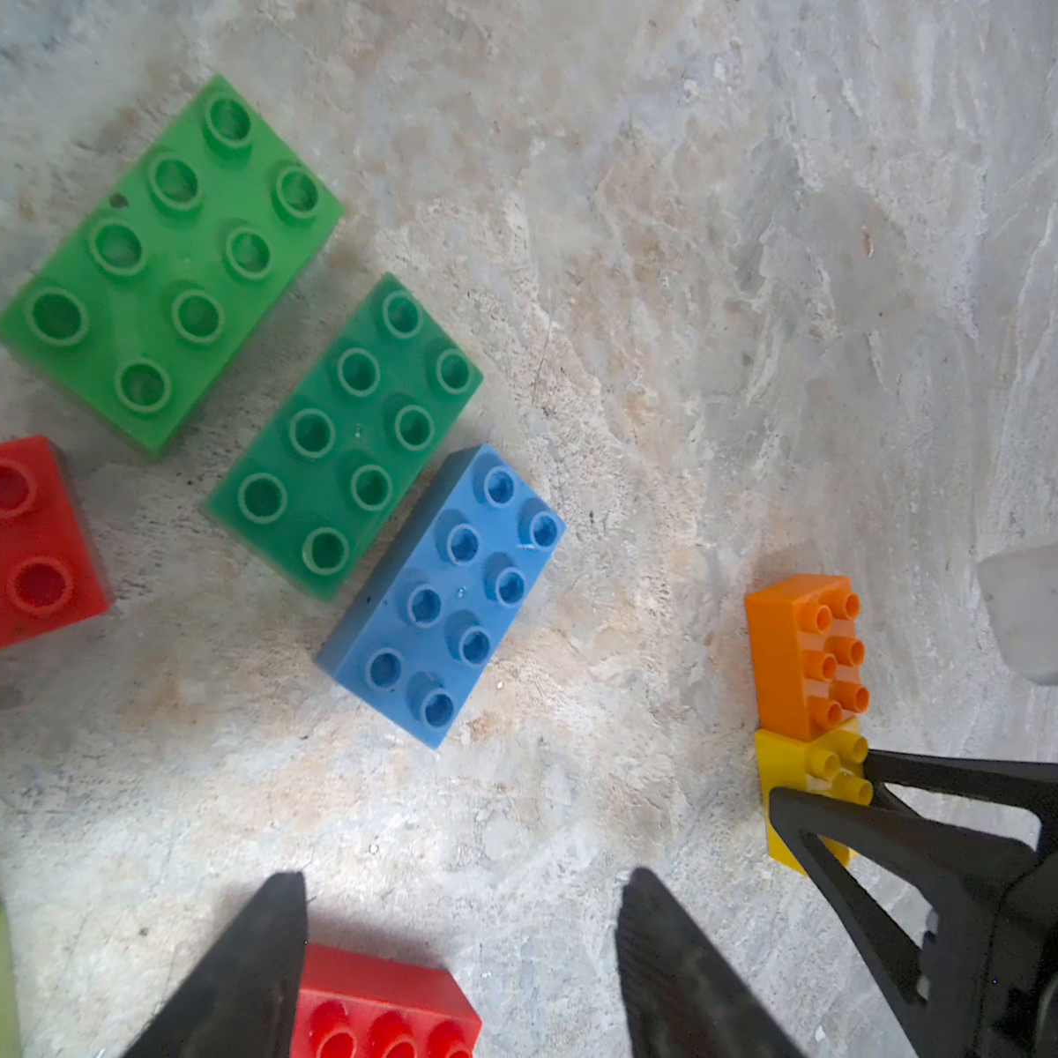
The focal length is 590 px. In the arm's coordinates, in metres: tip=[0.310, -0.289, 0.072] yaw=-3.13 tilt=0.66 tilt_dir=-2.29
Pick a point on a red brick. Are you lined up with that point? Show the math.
Red brick: pixel (383, 1003)
Going straight down, the gripper lands at: (358, 775)
Offset right in the image ≈ 0.002 m
Offset up in the image ≈ -0.046 m
Image right, in the arm's axes = (cos(yaw), sin(yaw)) = (cos(-3.13), sin(-3.13)) = (-1.000, -0.012)
Image up, in the arm's axes = (-sin(yaw), cos(yaw)) = (0.012, -1.000)
Move = offset right × image right + offset up × image up = 0.002 × (-1.000, -0.012) + (-0.046) × (0.012, -1.000) = (-0.003, 0.046) m
Target = tip + move = (0.310, -0.289) + (-0.003, 0.046) = (0.307, -0.243) m
Distance to move = √((-0.003)² + 0.046²) = 0.046 m
Lined up (within 0.02 m)? 0.046 ≥ 0.02, so no
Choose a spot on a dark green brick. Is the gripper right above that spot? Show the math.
Dark green brick: pixel (345, 440)
Going straight down, the gripper lands at: (358, 775)
Offset right in the image ≈ -0.009 m
Offset up in the image ≈ 0.073 m
Image right, in the arm's axes = (cos(yaw), sin(yaw)) = (cos(-3.13), sin(-3.13)) = (-1.000, -0.012)
Image up, in the arm's axes = (-sin(yaw), cos(yaw)) = (0.012, -1.000)
Move = offset right × image right + offset up × image up = -0.009 × (-1.000, -0.012) + 0.073 × (0.012, -1.000) = (0.010, -0.073) m
Target = tip + move = (0.310, -0.289) + (0.010, -0.073) = (0.320, -0.362) m
Distance to move = √(0.010² + (-0.073)²) = 0.074 m
Lined up (within 0.02 m)? 0.074 ≥ 0.02, so no
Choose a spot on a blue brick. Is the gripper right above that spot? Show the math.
Blue brick: pixel (441, 597)
Going straight down, the gripper lands at: (358, 775)
Offset right in the image ≈ 0.012 m
Offset up in the image ≈ 0.042 m
Image right, in the arm's axes = (cos(yaw), sin(yaw)) = (cos(-3.13), sin(-3.13)) = (-1.000, -0.012)
Image up, in the arm's axes = (-sin(yaw), cos(yaw)) = (0.012, -1.000)
Move = offset right × image right + offset up × image up = 0.012 × (-1.000, -0.012) + 0.042 × (0.012, -1.000) = (-0.011, -0.042) m
Target = tip + move = (0.310, -0.289) + (-0.011, -0.042) = (0.299, -0.331) m
Distance to move = √((-0.011)² + (-0.042)²) = 0.043 m
Lined up (within 0.02 m)? 0.043 ≥ 0.02, so no
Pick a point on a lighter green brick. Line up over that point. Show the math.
Lighter green brick: pixel (166, 265)
Going straight down, the gripper lands at: (358, 775)
Offset right in the image ≈ -0.043 m
Offset up in the image ≈ 0.101 m
Image right, in the arm's axes = (cos(yaw), sin(yaw)) = (cos(-3.13), sin(-3.13)) = (-1.000, -0.012)
Image up, in the arm's axes = (-sin(yaw), cos(yaw)) = (0.012, -1.000)
Move = offset right × image right + offset up × image up = -0.043 × (-1.000, -0.012) + 0.101 × (0.012, -1.000) = (0.044, -0.100) m
Target = tip + move = (0.310, -0.289) + (0.044, -0.100) = (0.354, -0.389) m
Distance to move = √(0.044² + (-0.100)²) = 0.109 m
Lined up before the move (within 0.02 m)? 0.109 ≥ 0.02, so no
